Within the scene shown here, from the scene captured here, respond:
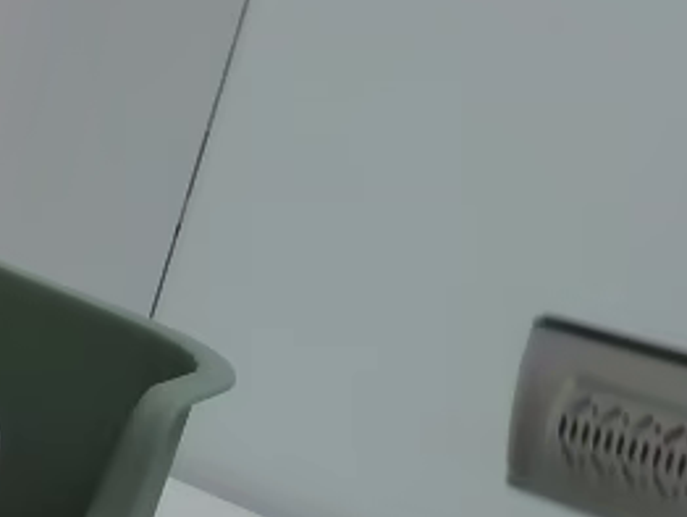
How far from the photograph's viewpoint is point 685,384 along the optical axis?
0.407m

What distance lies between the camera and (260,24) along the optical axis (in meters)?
0.939

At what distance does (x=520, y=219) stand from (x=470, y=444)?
0.132 metres

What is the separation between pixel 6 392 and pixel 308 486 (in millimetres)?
528

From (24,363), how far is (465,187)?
0.513 meters

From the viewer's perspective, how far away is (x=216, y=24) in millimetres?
933

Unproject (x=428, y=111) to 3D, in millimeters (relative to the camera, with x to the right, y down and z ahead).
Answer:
(48, -83, 914)

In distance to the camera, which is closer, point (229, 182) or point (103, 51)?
point (103, 51)

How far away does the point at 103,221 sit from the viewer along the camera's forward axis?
2.904 ft

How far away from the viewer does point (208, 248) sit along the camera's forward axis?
953 millimetres

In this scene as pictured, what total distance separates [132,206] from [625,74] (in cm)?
28.3

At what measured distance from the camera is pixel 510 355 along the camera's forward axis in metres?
0.905

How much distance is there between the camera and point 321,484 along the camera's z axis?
93.8cm

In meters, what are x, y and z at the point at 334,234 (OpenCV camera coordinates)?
(-0.005, -0.014, 0.932)

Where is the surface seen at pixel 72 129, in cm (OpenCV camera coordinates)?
(-13.9, -6.6, 81.7)

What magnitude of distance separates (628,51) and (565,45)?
0.112 ft

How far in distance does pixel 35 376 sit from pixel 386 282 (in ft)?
1.677

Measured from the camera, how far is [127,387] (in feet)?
1.352

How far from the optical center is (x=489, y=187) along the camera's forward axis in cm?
90.6
